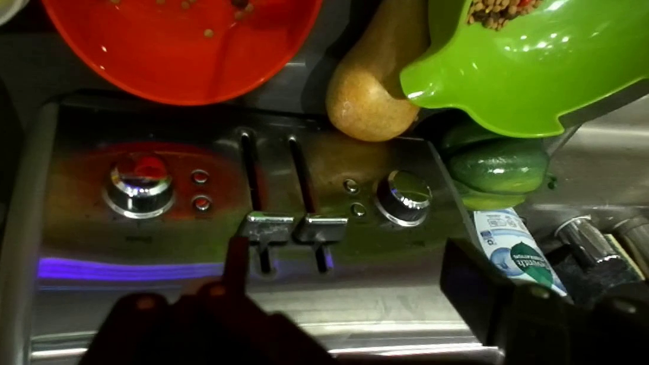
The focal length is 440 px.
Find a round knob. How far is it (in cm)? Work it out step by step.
Pixel: (404, 196)
Opposite edges: (376, 189), (428, 207)
Apparent size = √((428 − 376)² + (207 − 189)²) = 55 px
True size ≈ 3.4 cm
Distance = focal length × true size / apparent size = 440 × 3.4 / 55 = 27.2 cm
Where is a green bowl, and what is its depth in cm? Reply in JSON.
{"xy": [523, 73], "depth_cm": 28.2}
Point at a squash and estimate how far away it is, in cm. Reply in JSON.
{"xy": [371, 110], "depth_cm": 27.3}
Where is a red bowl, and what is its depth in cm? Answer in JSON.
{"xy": [139, 39], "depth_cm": 25.4}
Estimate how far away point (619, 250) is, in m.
0.535
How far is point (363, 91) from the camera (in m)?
0.269
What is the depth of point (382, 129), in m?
0.282
